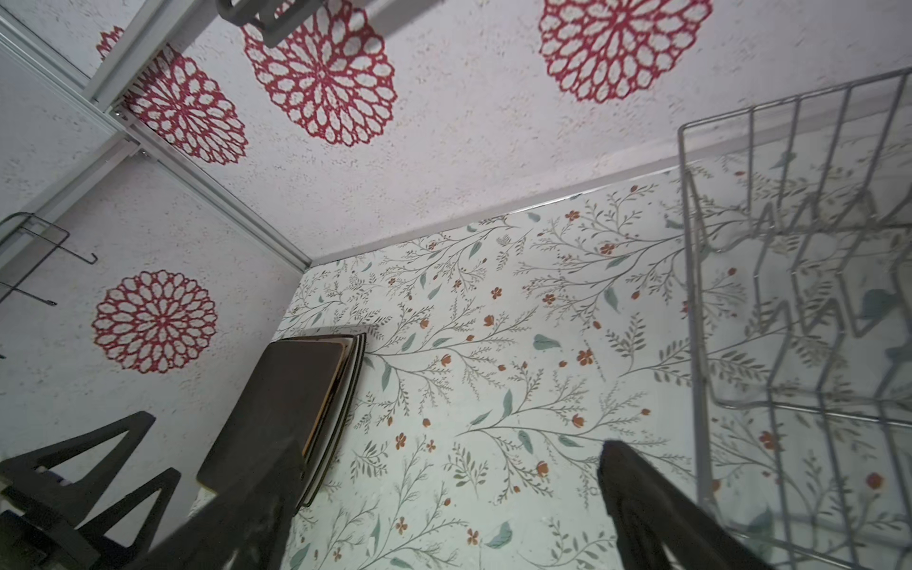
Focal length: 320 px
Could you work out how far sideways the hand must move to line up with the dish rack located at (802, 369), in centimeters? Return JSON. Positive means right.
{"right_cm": 27}
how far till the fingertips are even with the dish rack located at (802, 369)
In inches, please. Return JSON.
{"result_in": 5}
